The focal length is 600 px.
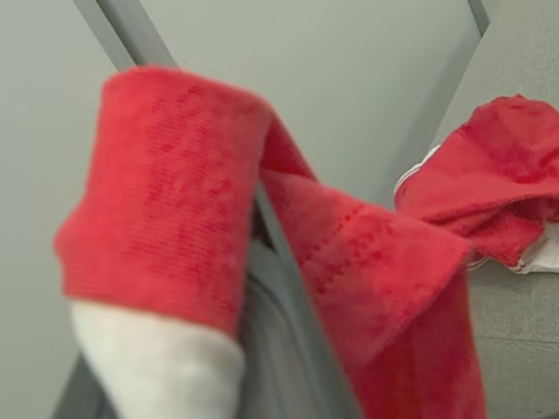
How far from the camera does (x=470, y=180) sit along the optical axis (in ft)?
1.826

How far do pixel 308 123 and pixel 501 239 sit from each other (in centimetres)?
50.9

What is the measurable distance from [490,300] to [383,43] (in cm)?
72.4

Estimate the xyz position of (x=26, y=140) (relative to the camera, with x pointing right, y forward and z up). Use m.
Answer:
(-0.269, 0.612, 0.074)

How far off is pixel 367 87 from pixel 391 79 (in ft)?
0.282

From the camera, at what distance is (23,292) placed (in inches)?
23.91

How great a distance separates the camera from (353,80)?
1.077 meters

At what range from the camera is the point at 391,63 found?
117.6 cm

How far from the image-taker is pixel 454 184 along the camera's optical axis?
560 mm

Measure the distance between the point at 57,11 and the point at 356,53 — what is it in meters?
0.587

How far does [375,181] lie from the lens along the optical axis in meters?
1.121

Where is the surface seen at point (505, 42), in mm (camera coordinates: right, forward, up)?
(302, 846, 226)

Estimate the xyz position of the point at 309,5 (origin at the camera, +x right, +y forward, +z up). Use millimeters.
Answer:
(49, 981, 333)

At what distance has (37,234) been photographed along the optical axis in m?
0.619

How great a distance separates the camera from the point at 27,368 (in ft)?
1.993

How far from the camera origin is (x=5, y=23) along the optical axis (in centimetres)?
59.2

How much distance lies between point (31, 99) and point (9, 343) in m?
0.259
